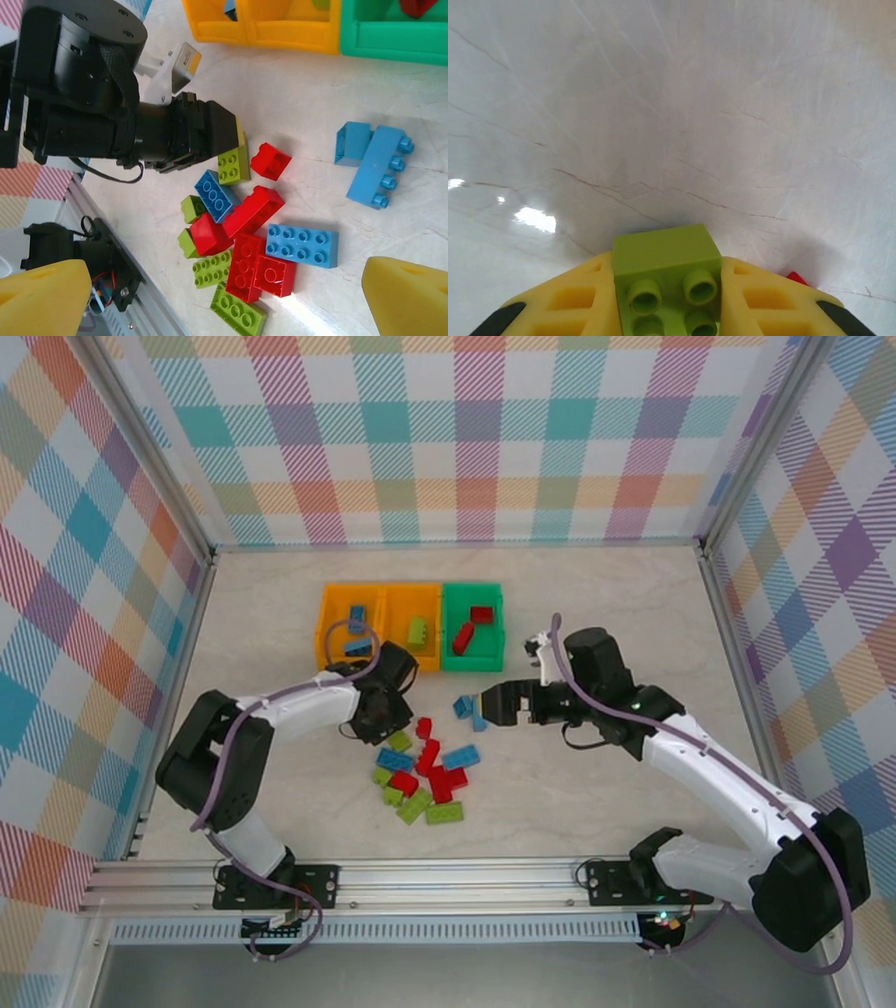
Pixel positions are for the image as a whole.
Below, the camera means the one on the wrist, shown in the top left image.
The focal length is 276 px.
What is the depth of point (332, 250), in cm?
23.7
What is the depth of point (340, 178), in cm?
25.9
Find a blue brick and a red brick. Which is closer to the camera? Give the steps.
Blue brick: pixel (213, 192), depth ≈ 33.8 cm
Red brick: pixel (271, 161), depth ≈ 28.0 cm
Depths: 28.0 < 33.8
Closer: red brick
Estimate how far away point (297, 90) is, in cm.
31.2
